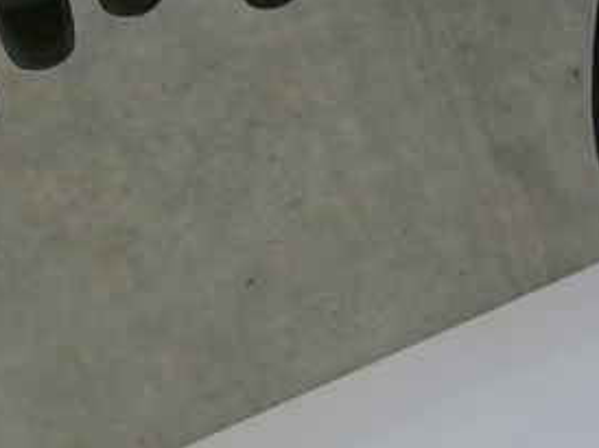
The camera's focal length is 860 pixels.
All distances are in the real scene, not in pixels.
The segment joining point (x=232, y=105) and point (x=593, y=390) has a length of 13.4 inches.
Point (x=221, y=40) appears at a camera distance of 26.1 inches.
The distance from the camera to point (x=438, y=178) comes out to 27.3 inches.
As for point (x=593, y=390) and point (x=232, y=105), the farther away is point (x=232, y=105).
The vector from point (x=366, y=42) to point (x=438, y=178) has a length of 4.7 inches.
